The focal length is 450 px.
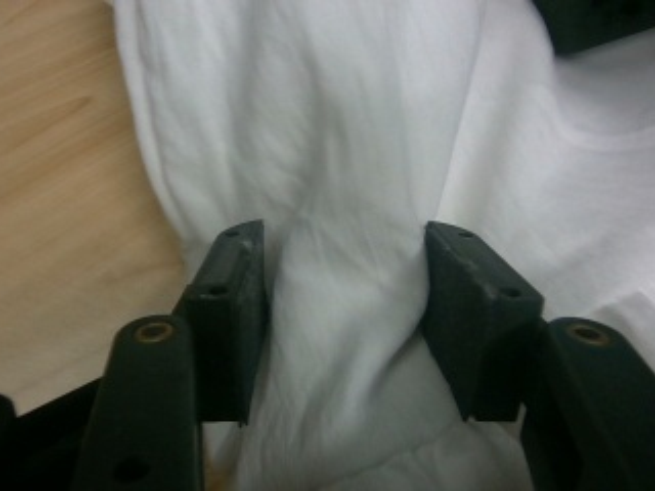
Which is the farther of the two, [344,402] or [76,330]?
[76,330]

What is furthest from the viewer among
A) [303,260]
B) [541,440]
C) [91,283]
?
[91,283]

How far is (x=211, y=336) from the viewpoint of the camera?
2.89 inches

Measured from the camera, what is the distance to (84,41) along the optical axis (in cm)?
15.9

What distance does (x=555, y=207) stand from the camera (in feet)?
0.39

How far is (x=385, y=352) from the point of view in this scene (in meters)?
0.09

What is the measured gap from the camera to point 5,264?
0.12m

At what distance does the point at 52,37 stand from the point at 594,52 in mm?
194

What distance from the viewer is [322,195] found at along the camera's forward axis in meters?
0.10

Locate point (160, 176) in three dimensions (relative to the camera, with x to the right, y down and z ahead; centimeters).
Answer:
(-4.4, -1.8, 11.4)

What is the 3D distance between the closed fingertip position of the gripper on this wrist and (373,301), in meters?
0.02

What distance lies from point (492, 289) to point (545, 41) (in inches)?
4.45

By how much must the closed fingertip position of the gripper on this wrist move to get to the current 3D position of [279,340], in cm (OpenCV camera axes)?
(-1.3, 1.2, -2.2)

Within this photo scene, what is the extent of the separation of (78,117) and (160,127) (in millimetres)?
50

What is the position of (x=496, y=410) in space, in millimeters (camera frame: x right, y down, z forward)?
(29, 29, 79)

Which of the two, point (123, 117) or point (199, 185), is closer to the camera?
point (199, 185)

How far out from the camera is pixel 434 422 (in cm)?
9.1

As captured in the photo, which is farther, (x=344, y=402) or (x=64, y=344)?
(x=64, y=344)

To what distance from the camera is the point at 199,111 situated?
0.11 meters

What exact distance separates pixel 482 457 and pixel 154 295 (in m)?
0.09

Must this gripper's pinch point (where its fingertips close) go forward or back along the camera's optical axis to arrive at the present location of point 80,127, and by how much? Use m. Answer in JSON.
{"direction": "forward", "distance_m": 0.027}

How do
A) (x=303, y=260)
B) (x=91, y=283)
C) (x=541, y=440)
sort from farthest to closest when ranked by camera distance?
(x=91, y=283)
(x=303, y=260)
(x=541, y=440)

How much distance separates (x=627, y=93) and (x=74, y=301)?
0.18m

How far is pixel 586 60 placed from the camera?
15.5 cm

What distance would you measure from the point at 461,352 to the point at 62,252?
0.11 meters

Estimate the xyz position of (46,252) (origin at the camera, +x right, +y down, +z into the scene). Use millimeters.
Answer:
(-80, 2, 121)

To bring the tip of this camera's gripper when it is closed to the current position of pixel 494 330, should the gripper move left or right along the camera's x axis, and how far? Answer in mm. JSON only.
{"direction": "right", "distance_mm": 24}
